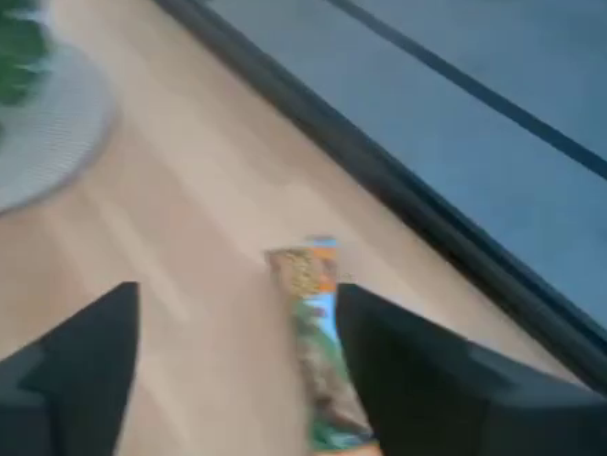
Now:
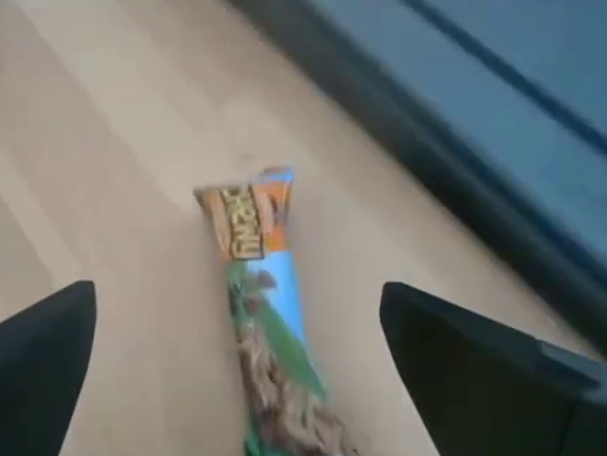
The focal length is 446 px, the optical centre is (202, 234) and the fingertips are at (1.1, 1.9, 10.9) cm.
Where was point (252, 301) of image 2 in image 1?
[310, 325]
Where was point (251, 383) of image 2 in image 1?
[312, 382]
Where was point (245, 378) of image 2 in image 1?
[307, 378]
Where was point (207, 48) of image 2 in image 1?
[265, 146]
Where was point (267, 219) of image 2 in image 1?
[321, 273]
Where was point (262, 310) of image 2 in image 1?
[317, 332]
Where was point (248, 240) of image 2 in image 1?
[310, 287]
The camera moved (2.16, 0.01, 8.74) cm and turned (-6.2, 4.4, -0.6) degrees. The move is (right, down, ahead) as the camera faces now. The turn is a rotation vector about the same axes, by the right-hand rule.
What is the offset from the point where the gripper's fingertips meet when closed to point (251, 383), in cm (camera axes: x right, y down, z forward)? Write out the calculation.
In image 1: (312, 382)
Lens distortion: small
With the camera's turn undone = (312, 382) rotated by (6.2, -4.4, 0.6) degrees = (272, 329)
Shift in y = 329 - 383 = -54 px
Pixels from centre = 329 - 234 = 95 px
Depth = (focal length * move down - pixels from centre * move ahead) / shift = (446 * 0.01 - 95 * 8.74) / (-54) = (4.46 - 830.3) / (-54) = -825.84 / (-54) = 15.3 cm
Right of the camera = (x - centre x) * depth / focal length = (251 - 202) * 15.3 / 446 = 1.7 cm
Down from the camera = (y - centre y) * depth / focal length = (383 - 234) * 15.3 / 446 = 5.1 cm
Offset = (right, down, depth) - fingertips = (1.7, 5.1, 15.3) - (1.1, 1.9, 10.9) = (0.6, 3.2, 4.4) cm
Between the fingers? no
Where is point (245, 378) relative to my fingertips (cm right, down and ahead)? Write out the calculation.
In image 1: (307, 378)
Lens distortion: small
With the camera's turn undone = (307, 378) rotated by (6.2, -4.4, 0.6) degrees = (268, 325)
Shift in y = 325 - 378 = -53 px
Pixels from centre = 325 - 234 = 91 px
Depth = (focal length * move down - pixels from centre * move ahead) / shift = (446 * 0.01 - 91 * 8.74) / (-53) = (4.46 - 795.34) / (-53) = -790.88 / (-53) = 14.9 cm
Right of the camera = (x - centre x) * depth / focal length = (245 - 202) * 14.9 / 446 = 1.4 cm
Down from the camera = (y - centre y) * depth / focal length = (378 - 234) * 14.9 / 446 = 4.8 cm
Offset = (right, down, depth) - fingertips = (1.4, 4.8, 14.9) - (1.1, 1.9, 10.9) = (0.3, 2.9, 4.0) cm
Between the fingers? no
